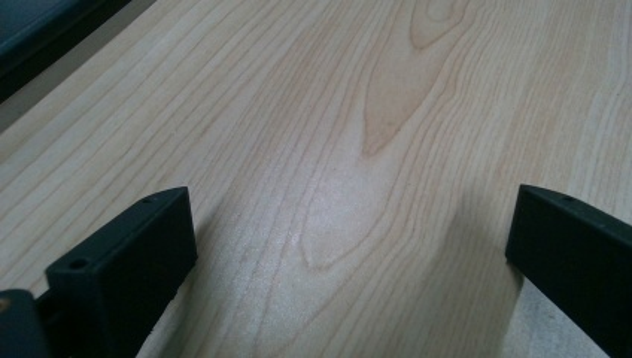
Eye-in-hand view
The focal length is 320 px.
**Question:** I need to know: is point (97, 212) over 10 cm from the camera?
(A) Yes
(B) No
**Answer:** B

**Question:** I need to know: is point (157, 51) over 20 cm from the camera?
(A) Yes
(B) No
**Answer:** B

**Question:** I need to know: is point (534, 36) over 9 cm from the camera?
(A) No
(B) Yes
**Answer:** B

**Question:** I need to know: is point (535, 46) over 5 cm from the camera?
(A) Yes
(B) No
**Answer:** A

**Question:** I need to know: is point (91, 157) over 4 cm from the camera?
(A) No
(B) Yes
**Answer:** B

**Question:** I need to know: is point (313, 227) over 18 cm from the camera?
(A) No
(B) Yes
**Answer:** A

